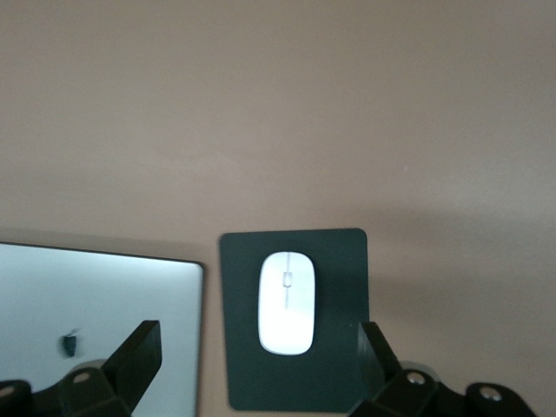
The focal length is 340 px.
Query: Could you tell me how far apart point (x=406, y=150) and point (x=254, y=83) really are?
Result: 175 mm
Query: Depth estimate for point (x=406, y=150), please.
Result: 350 mm
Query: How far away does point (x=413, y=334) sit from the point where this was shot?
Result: 359 mm
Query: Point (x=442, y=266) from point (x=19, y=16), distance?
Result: 541 mm
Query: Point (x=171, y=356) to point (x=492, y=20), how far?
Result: 490 mm
